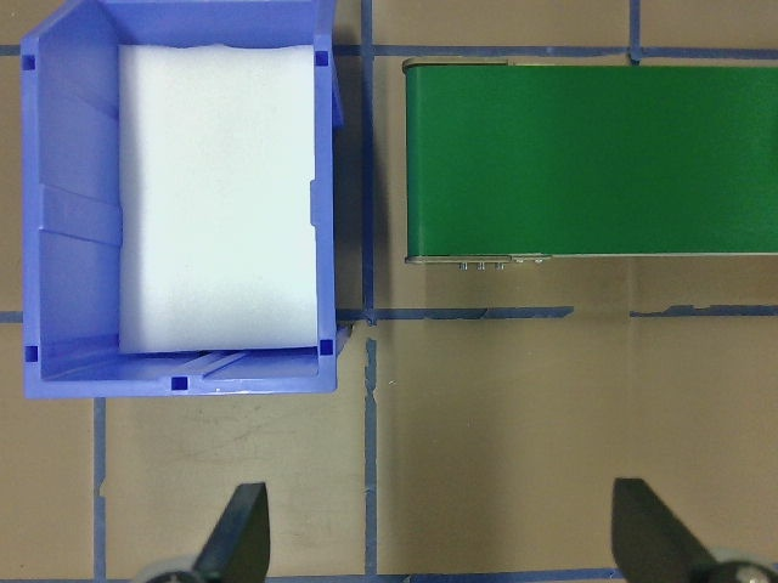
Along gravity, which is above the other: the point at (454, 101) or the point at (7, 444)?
point at (454, 101)
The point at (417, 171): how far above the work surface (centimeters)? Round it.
7
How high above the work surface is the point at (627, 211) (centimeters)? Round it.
7
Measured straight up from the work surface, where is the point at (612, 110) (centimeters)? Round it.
7
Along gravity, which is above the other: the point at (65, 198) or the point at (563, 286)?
point at (65, 198)
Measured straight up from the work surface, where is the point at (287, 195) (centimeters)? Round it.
3
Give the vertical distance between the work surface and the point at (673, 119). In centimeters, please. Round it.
7
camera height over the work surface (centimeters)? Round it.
50
